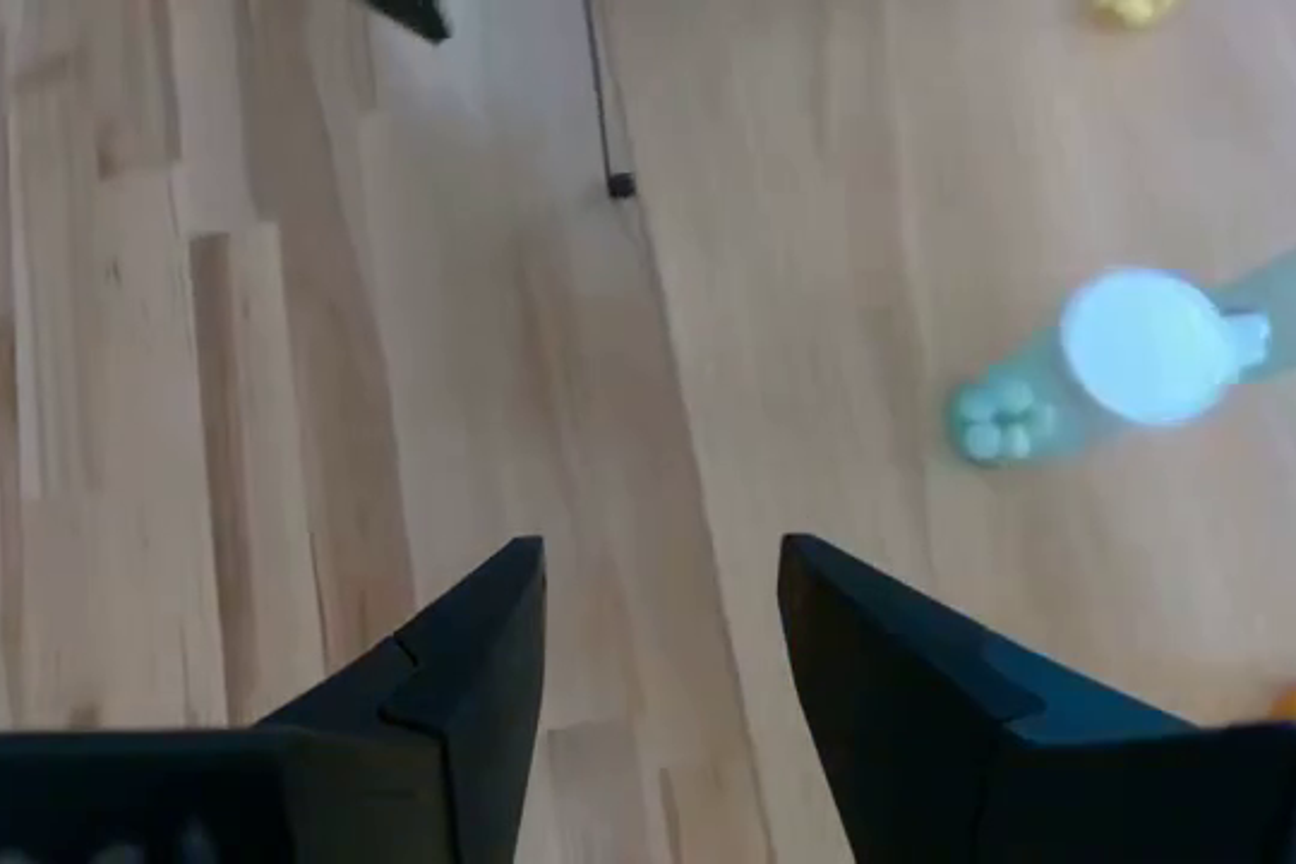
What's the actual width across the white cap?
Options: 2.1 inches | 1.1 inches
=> 1.1 inches
